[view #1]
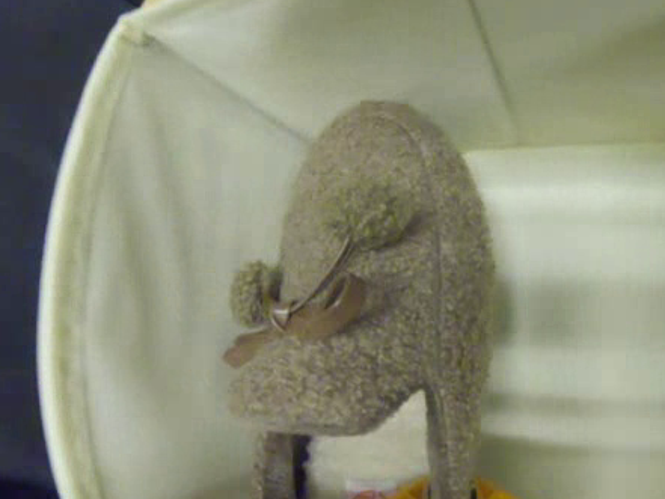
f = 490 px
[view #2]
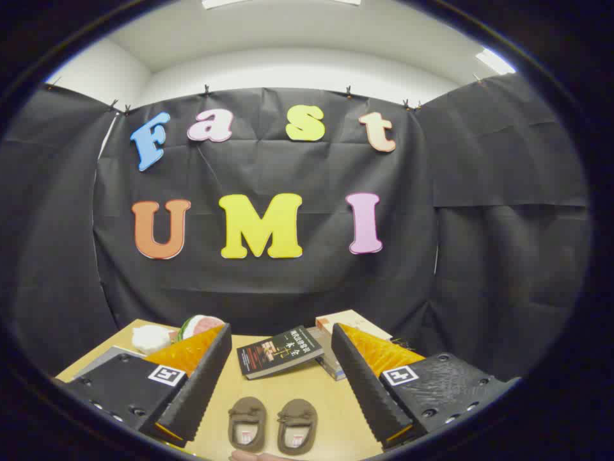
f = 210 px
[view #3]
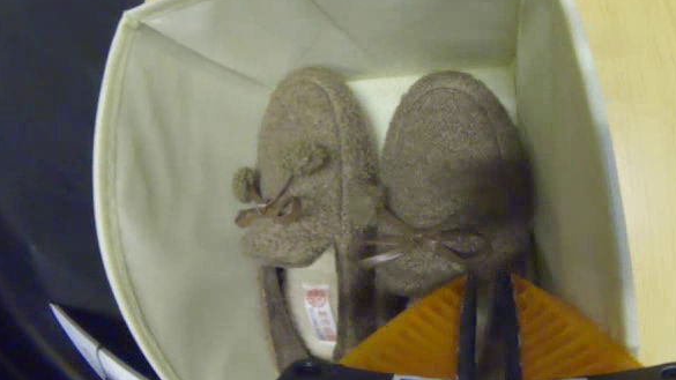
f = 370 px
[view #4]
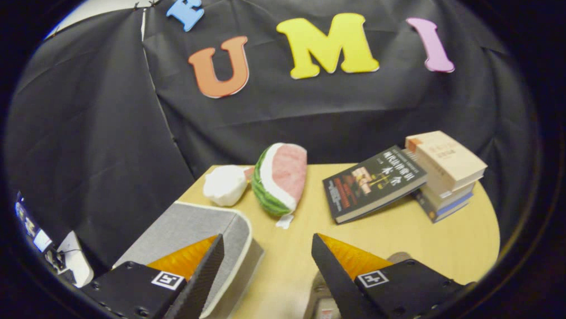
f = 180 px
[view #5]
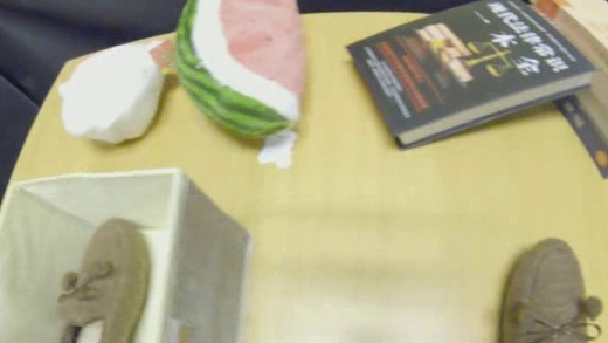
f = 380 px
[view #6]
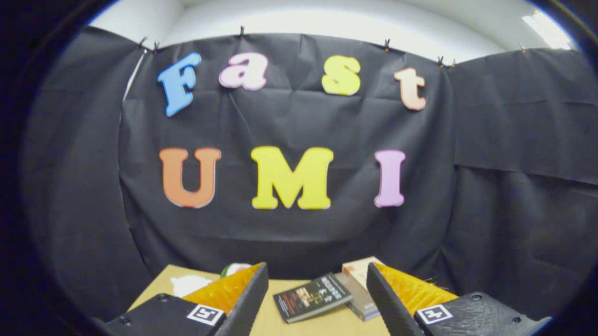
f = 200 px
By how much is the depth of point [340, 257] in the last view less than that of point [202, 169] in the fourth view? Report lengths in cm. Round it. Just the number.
16
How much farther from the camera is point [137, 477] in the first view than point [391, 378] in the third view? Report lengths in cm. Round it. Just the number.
5
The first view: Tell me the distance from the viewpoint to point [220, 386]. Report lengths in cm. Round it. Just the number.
17
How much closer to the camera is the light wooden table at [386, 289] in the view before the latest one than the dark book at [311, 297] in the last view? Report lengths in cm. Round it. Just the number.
22
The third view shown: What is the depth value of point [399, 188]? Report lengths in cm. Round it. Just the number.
20
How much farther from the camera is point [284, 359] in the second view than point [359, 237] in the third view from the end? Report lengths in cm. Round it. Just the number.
12
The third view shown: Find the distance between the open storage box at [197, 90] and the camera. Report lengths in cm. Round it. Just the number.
21
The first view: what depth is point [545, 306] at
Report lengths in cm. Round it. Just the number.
19
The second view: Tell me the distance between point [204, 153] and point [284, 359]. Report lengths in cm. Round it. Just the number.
97
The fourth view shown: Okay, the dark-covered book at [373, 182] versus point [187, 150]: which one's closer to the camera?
dark-covered book at [373, 182]
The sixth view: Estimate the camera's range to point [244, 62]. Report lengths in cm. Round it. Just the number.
82
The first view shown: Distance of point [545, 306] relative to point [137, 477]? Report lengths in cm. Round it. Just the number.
18
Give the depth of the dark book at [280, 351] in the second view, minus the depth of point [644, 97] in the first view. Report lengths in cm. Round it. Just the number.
38
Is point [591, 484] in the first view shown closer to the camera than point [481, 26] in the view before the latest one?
yes
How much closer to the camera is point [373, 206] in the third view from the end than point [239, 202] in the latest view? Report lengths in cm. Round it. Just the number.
47
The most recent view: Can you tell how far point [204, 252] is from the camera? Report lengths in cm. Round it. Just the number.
84
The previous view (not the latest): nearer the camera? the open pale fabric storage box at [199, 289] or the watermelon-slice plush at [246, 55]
open pale fabric storage box
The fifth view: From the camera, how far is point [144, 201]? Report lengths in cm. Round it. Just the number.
30
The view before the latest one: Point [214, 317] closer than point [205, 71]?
yes
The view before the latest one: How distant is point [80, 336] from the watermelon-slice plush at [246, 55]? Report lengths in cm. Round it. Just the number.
38
